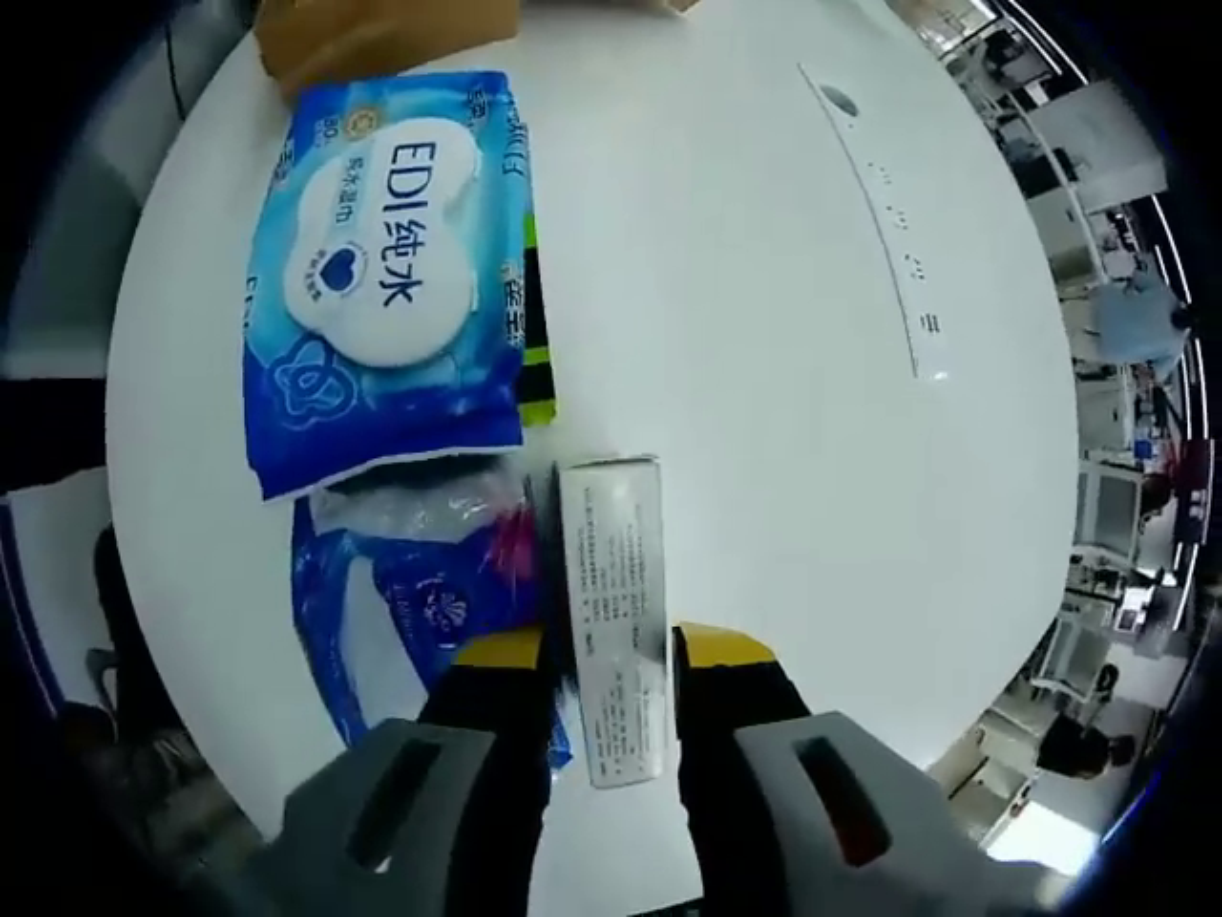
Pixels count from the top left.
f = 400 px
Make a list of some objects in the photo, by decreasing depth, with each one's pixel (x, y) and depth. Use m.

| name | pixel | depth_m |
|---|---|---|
| white strip | [928, 344] | 0.209 |
| black and green package | [535, 386] | 0.155 |
| blue plastic package | [384, 323] | 0.111 |
| blue plastic package | [390, 581] | 0.105 |

